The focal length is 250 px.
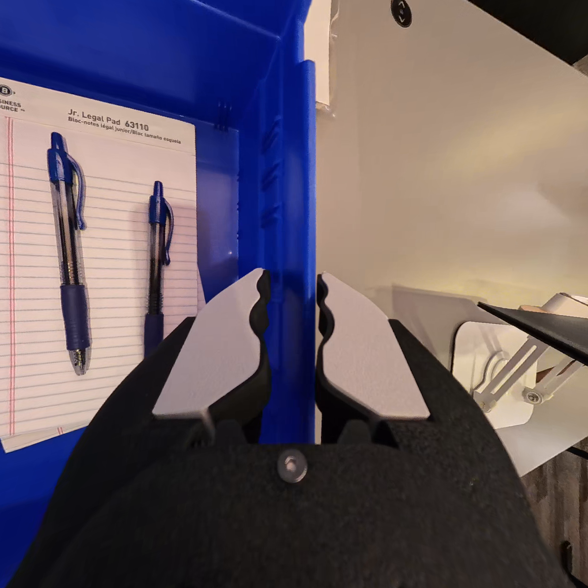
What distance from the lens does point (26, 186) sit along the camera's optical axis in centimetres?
14.4

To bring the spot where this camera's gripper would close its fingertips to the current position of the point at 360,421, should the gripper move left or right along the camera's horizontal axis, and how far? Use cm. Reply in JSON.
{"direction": "right", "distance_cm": 1.7}

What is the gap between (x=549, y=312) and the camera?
26.8 centimetres

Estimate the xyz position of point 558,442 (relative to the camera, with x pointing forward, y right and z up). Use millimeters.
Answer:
(488, 522, -294)

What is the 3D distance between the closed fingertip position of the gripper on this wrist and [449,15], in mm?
470

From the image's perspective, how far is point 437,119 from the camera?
1.067 feet

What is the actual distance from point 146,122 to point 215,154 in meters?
0.05

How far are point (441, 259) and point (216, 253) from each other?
300 millimetres

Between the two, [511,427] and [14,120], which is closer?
[14,120]

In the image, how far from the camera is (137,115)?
0.17 m

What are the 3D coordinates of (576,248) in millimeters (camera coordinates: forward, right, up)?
(489, 559, 91)

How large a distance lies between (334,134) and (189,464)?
275 millimetres

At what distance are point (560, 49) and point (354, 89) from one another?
772mm

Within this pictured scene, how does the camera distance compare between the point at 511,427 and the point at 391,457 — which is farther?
the point at 511,427

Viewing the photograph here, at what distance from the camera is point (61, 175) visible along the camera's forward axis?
14.3 cm

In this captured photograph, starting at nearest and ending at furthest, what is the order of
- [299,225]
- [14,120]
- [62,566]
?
[62,566] < [299,225] < [14,120]

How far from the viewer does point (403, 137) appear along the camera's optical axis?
30.1 centimetres

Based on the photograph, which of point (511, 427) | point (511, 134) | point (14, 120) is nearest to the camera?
point (14, 120)

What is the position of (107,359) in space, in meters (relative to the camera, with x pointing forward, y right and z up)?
(0.160, -0.120, -0.043)

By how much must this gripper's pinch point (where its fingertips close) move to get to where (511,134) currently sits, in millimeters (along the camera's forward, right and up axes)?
(254, 350, 246)

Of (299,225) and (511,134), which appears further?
(511,134)

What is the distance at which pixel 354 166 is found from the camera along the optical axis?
0.817 ft

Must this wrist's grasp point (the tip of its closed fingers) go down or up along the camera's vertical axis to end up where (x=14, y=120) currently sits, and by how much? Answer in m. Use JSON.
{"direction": "up", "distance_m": 0.089}

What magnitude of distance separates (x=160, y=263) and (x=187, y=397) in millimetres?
128

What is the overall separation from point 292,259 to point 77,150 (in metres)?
0.15

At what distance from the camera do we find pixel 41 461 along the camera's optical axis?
0.497ft

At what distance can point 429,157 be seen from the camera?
32.0 cm
